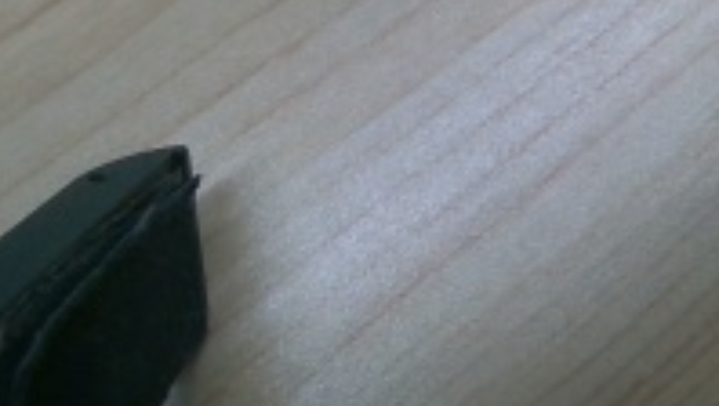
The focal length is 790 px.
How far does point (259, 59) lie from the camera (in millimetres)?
113

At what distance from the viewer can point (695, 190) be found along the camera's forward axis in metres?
0.10

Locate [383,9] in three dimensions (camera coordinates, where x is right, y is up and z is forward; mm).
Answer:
(4, 28, 113)

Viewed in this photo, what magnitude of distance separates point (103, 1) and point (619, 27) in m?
0.07

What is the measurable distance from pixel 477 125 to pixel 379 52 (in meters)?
0.02

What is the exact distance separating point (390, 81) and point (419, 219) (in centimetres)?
2.0

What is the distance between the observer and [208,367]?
106mm

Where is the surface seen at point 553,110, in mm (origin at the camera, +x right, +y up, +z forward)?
(27, 13, 107)

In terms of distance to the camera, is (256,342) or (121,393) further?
(256,342)

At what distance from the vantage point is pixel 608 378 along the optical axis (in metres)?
0.10

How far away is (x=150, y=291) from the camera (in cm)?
8.0

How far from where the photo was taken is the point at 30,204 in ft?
0.37

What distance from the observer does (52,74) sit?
4.56 inches

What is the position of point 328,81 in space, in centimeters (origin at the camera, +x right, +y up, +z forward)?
(-0.4, 1.7, 11.1)

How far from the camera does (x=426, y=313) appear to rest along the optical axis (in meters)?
0.10

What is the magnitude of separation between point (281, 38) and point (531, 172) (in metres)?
0.04

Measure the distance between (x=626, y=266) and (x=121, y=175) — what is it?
63 mm

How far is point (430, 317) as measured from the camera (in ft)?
0.34
